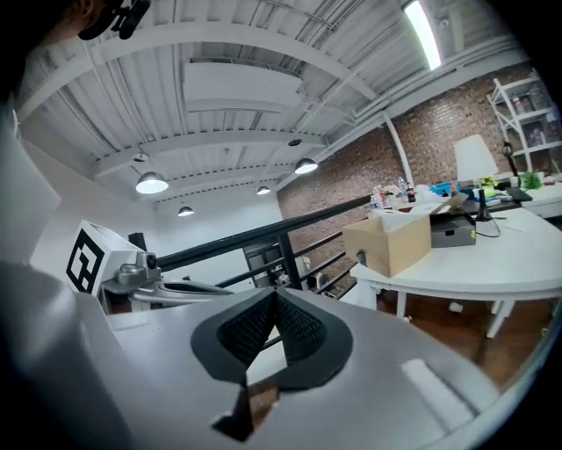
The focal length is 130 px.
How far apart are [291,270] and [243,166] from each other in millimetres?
4292

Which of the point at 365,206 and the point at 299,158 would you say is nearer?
the point at 365,206

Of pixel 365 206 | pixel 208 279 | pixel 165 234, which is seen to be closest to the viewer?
pixel 365 206

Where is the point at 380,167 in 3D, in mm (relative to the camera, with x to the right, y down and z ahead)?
(2316, -1221, 2435)

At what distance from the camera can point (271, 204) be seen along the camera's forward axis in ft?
21.213

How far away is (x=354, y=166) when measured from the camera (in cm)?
301.0

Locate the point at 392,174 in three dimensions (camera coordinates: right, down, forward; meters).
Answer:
(2.470, -1.012, 2.238)

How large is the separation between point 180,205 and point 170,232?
1154mm

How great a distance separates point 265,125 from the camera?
249.6 cm

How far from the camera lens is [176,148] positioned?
6.148ft

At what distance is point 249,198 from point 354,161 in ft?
14.680

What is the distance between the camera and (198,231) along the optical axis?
489.0 cm

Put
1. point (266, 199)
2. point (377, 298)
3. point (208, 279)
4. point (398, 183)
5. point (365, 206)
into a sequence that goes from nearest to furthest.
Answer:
point (377, 298)
point (398, 183)
point (365, 206)
point (208, 279)
point (266, 199)

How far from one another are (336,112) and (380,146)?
1213 millimetres

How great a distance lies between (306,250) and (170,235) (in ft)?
18.460

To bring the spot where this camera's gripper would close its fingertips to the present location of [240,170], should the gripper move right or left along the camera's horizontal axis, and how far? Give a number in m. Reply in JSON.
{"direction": "left", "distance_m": 1.304}

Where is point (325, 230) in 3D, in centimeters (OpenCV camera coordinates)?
(166.0, 32.3, 449.5)

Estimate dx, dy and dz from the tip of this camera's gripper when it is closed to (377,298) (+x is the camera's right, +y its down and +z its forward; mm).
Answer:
(974, 698, 903)

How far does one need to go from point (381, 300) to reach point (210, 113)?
3.416 metres

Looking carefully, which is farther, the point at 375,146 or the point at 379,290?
the point at 375,146

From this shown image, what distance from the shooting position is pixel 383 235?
0.977ft

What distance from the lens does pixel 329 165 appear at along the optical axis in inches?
144.27

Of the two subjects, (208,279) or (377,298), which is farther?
(208,279)

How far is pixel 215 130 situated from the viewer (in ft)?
7.197

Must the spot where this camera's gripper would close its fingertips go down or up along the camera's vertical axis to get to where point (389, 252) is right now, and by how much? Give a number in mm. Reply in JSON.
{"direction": "down", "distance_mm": 29}

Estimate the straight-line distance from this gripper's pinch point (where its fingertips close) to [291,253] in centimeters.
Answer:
73.6

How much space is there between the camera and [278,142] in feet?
9.257
